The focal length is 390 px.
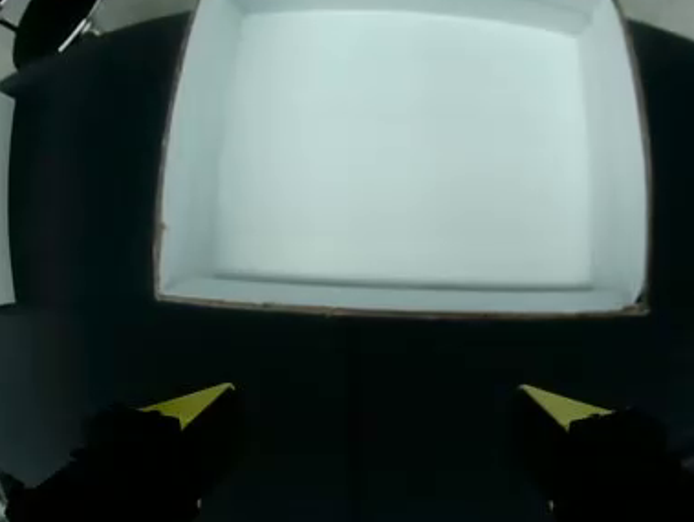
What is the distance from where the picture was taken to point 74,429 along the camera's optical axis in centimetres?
39.1

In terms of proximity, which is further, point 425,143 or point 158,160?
point 158,160

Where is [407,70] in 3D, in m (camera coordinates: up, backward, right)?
(0.184, -0.339, 0.056)

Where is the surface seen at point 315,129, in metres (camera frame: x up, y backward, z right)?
(0.123, -0.348, -0.031)

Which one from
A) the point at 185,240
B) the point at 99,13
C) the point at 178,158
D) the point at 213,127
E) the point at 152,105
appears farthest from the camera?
the point at 99,13

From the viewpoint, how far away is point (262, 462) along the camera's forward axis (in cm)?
36.6

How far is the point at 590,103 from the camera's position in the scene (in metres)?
0.31

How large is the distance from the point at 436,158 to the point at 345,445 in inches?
11.53

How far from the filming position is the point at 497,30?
1.078 feet

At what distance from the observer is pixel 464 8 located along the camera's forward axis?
31.8 centimetres

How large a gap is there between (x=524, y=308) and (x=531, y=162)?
162 millimetres

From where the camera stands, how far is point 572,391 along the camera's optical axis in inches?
13.17

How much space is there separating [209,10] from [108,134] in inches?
7.85

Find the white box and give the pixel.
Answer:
(396,295)

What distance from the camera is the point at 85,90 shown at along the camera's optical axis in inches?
14.72

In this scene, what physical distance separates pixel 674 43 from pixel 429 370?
0.52 metres

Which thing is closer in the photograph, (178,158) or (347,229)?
(178,158)

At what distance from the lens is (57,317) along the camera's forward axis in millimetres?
386
